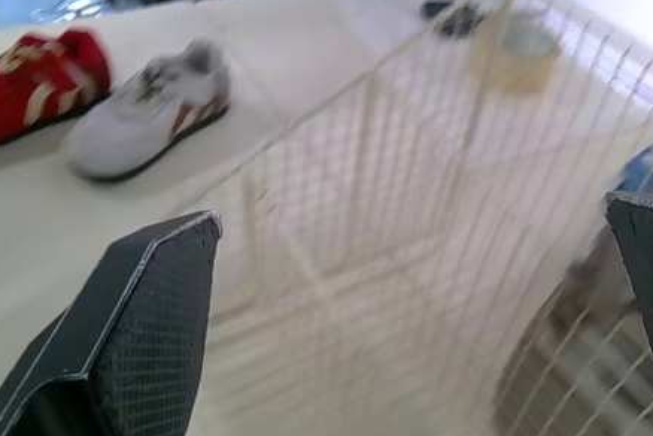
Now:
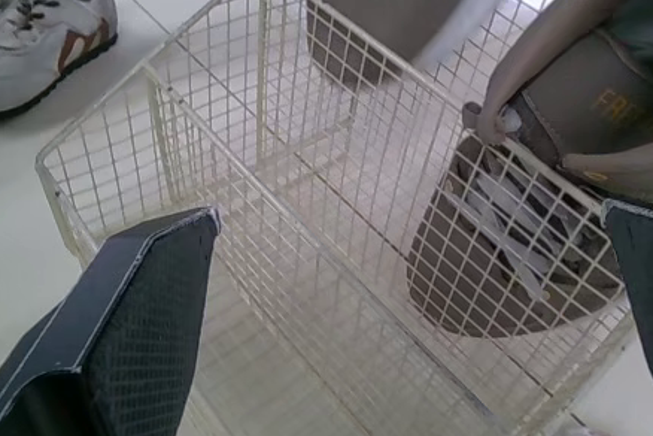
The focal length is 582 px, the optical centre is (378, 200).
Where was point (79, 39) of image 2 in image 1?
[192, 111]
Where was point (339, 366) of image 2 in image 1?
out of view
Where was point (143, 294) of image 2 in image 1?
on the gripper
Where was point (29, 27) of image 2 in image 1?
[148, 98]
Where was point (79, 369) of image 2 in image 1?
on the gripper
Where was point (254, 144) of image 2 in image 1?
[343, 231]
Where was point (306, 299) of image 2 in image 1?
[375, 411]
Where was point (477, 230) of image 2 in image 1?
moved
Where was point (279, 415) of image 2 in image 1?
out of view
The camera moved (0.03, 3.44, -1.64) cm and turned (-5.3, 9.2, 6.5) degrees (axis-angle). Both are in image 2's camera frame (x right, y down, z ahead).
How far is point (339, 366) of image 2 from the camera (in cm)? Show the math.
Same point in image 1: out of view, so can't triangulate
Depth ≈ 34.7 cm
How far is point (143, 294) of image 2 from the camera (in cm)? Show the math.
Same point in image 1: it moves with the camera, so can't triangulate
Depth ≈ 7.2 cm
